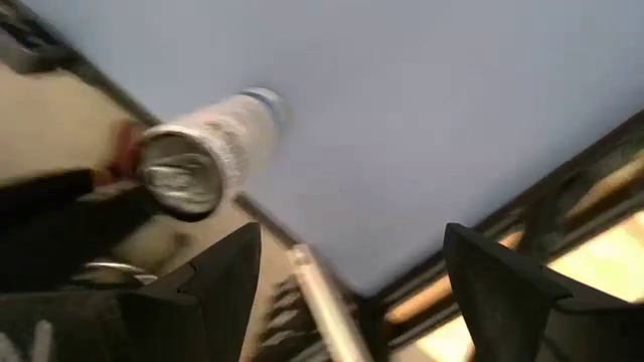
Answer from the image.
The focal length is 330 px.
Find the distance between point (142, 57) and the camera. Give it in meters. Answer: 0.294
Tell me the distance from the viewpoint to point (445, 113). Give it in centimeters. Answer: 27.1
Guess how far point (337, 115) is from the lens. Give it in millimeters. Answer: 286
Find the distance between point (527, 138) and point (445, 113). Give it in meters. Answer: 0.071
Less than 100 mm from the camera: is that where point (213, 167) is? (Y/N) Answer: N
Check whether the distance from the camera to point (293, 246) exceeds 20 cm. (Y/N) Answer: Y
